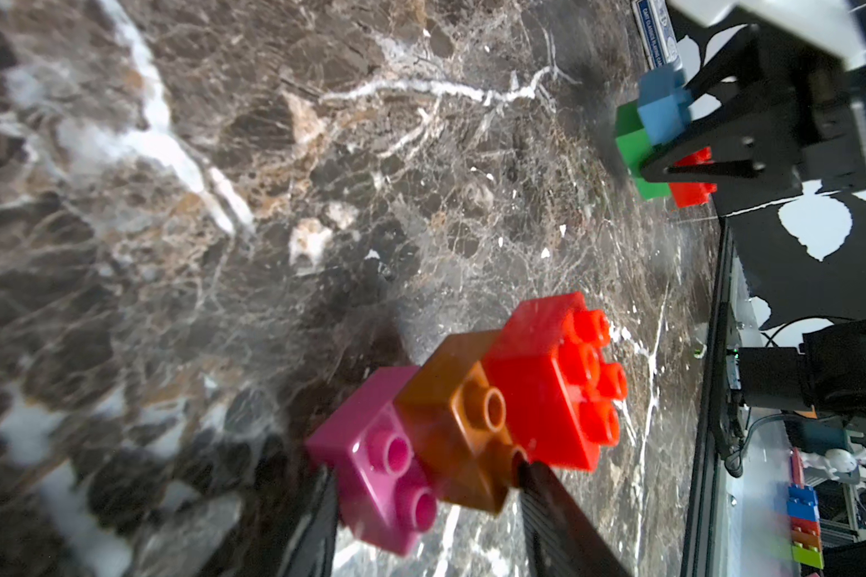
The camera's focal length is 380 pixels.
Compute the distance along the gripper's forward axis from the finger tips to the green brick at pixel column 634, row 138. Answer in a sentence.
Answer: Only counting the approach direction, the green brick at pixel column 634, row 138 is forward of the fingertip plane by 8.0 in.
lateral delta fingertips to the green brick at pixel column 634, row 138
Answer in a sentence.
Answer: In the left-right direction, the green brick at pixel column 634, row 138 is displaced from the claw by 5.7 in to the right.
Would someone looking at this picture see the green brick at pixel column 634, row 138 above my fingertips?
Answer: Yes.
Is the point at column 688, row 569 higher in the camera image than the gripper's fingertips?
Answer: No.
